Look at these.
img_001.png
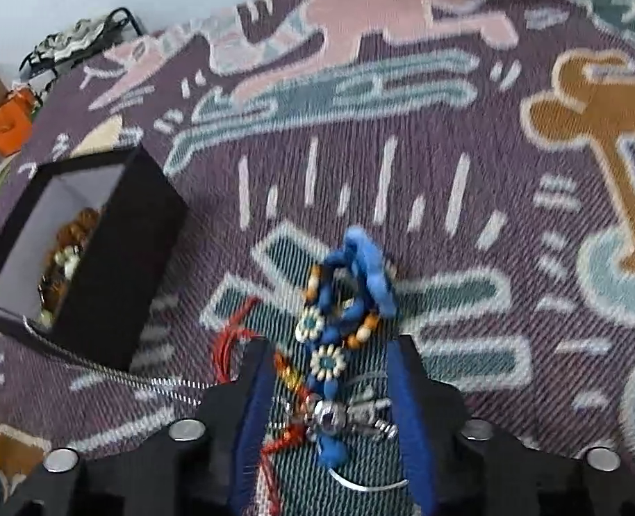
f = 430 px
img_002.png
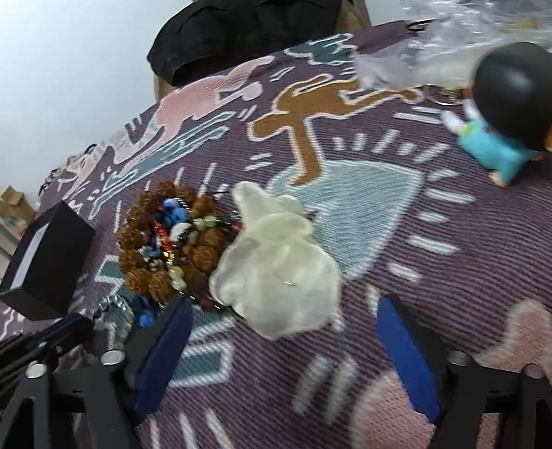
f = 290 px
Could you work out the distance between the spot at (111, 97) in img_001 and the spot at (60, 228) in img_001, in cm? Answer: approx 22.0 centimeters
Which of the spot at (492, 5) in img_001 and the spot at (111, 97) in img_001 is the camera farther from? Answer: It would be the spot at (111, 97) in img_001.
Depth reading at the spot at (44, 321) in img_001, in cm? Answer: Somewhere near 21.1 centimeters.
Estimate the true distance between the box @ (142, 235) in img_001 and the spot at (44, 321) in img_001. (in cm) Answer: They're about 8.1 centimeters apart.
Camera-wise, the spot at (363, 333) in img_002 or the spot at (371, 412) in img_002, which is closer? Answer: It's the spot at (371, 412) in img_002.
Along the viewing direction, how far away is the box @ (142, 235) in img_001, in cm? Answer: Maybe 22.1 centimeters.
